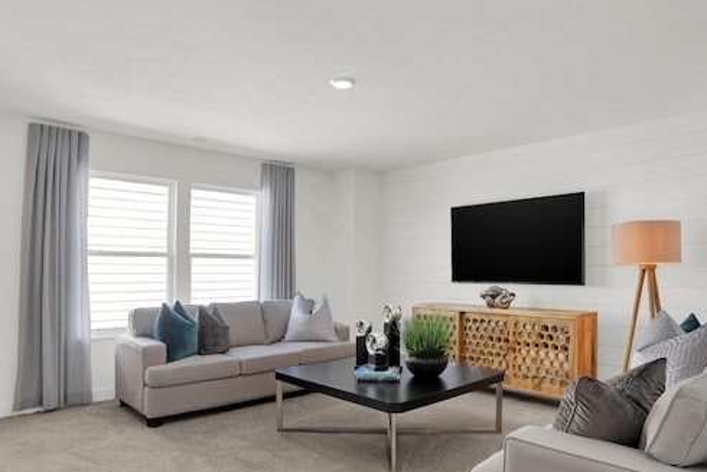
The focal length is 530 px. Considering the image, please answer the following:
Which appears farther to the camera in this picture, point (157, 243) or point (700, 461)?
point (157, 243)

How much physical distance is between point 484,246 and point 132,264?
3433mm

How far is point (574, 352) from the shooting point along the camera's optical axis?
4.27m

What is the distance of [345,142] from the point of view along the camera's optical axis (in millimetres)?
5116

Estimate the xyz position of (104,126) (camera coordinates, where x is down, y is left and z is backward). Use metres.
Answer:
(-0.94, 2.14, -4.60)

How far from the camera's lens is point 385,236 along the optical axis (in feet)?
21.6

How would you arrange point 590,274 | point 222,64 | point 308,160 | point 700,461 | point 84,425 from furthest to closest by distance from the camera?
point 308,160 > point 590,274 > point 84,425 > point 222,64 > point 700,461

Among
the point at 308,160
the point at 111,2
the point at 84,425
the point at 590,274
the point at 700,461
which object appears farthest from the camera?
the point at 308,160

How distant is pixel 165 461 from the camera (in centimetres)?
315

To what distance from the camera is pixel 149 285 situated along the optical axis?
506cm

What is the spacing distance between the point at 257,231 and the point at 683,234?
4.05m

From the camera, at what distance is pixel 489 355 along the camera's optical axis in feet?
16.0

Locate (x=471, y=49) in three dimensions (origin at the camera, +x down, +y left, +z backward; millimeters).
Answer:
(-1033, -655, -2989)

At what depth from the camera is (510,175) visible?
209 inches

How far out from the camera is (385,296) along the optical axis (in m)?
6.53

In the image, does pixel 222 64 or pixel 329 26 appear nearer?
pixel 329 26

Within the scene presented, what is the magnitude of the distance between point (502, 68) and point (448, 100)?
64 centimetres

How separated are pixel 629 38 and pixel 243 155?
3.92 m

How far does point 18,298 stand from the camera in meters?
4.27

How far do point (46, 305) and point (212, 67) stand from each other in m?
2.49

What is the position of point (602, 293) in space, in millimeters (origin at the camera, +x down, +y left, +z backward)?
(505, -2166, -4572)

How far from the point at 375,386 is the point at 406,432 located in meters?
0.50
